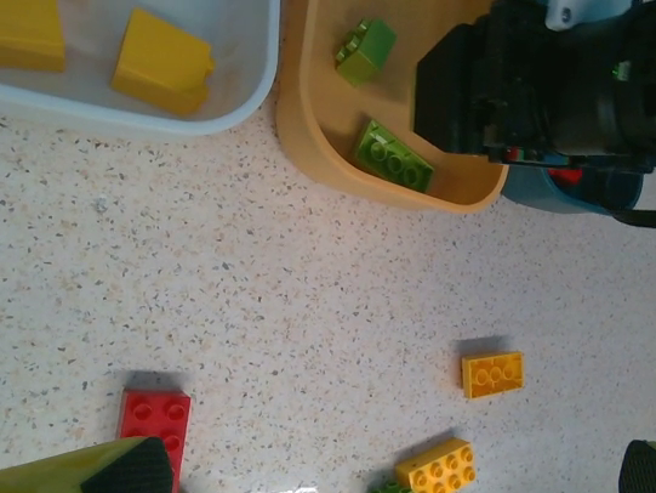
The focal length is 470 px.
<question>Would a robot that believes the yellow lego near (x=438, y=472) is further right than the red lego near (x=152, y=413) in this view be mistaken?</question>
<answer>no</answer>
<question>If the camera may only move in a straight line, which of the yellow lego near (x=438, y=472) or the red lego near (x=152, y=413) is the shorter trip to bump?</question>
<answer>the red lego</answer>
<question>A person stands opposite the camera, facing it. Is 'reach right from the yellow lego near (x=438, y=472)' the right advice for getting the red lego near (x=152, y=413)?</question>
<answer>yes</answer>
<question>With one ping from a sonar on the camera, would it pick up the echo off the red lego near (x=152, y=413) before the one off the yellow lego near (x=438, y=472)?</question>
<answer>yes</answer>
